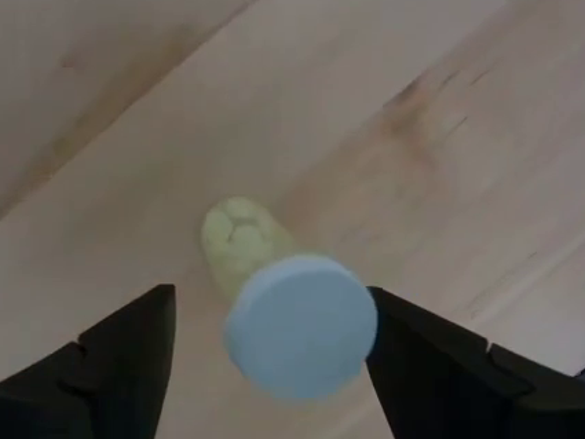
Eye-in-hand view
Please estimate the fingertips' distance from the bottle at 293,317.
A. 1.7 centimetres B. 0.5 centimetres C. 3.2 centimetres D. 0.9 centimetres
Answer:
C. 3.2 centimetres
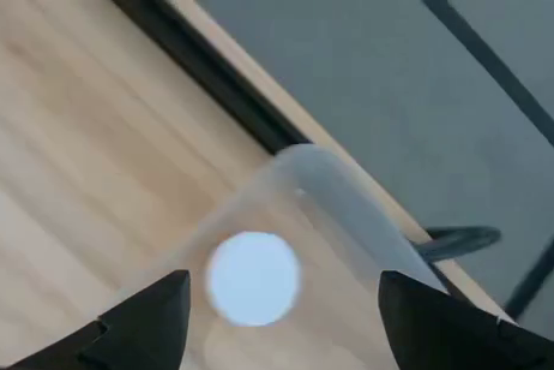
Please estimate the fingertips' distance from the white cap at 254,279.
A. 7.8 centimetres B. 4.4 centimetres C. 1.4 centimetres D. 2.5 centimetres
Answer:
A. 7.8 centimetres
